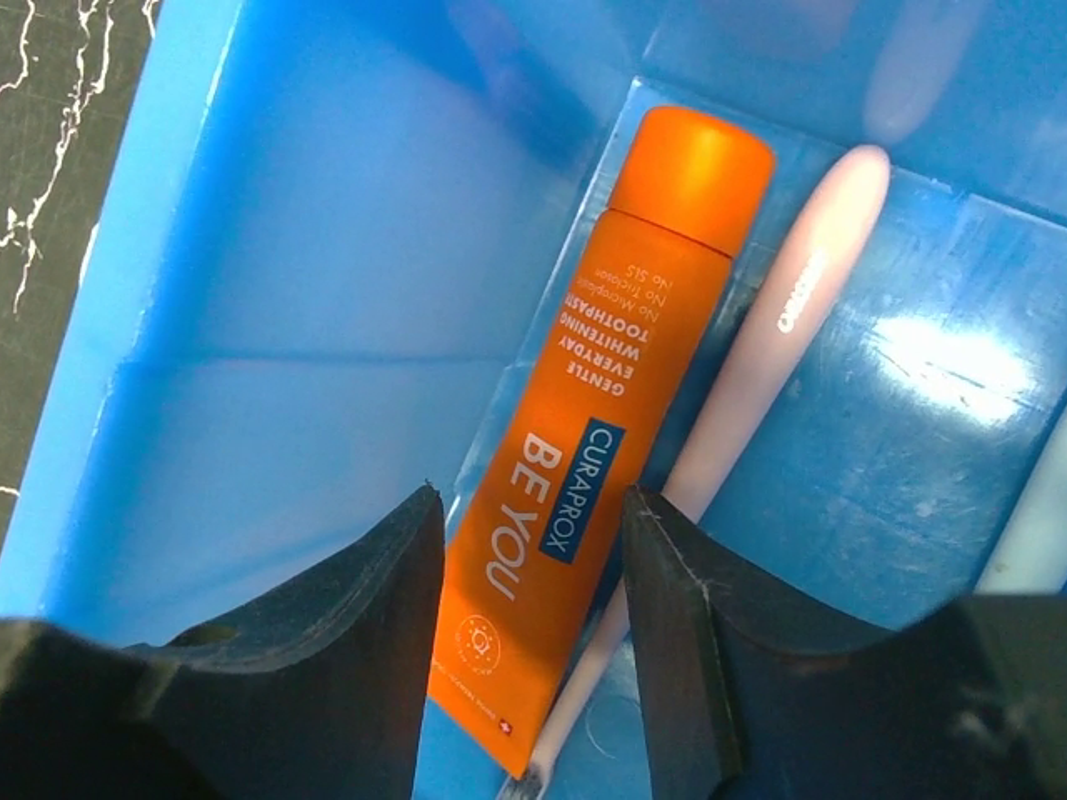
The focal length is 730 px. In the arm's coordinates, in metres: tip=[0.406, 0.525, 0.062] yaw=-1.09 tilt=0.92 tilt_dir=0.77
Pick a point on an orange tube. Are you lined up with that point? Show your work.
Orange tube: at (529, 549)
Spot straight below the gripper: (515, 489)
Offset right in the picture ≈ 0.002 m
Offset up in the picture ≈ -0.013 m
Picture right, in the arm's axes = (cos(yaw), sin(yaw)) = (cos(-1.09), sin(-1.09)) = (0.462, -0.887)
Picture up, in the arm's axes = (-sin(yaw), cos(yaw)) = (0.887, 0.462)
Move = offset right · picture right + offset up · picture up = 0.002 · (0.462, -0.887) + (-0.013) · (0.887, 0.462) = (-0.011, -0.008) m
New position = tip + move = (0.406, 0.525) + (-0.011, -0.008) = (0.395, 0.517) m
Length of the move = √((-0.011)² + (-0.008)²) = 0.014 m
Lined up (within 0.02 m)? 0.014 < 0.02, so yes
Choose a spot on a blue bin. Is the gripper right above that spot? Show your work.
Blue bin: at (372, 154)
Spot straight below the gripper: (515, 489)
Offset right in the picture ≈ 0.002 m
Offset up in the picture ≈ 0.053 m
Picture right, in the arm's axes = (cos(yaw), sin(yaw)) = (cos(-1.09), sin(-1.09)) = (0.462, -0.887)
Picture up, in the arm's axes = (-sin(yaw), cos(yaw)) = (0.887, 0.462)
Move = offset right · picture right + offset up · picture up = 0.002 · (0.462, -0.887) + 0.053 · (0.887, 0.462) = (0.048, 0.023) m
New position = tip + move = (0.406, 0.525) + (0.048, 0.023) = (0.454, 0.548) m
Length of the move = √(0.048² + 0.023²) = 0.053 m
Lined up (within 0.02 m)? 0.053 ≥ 0.02, so no
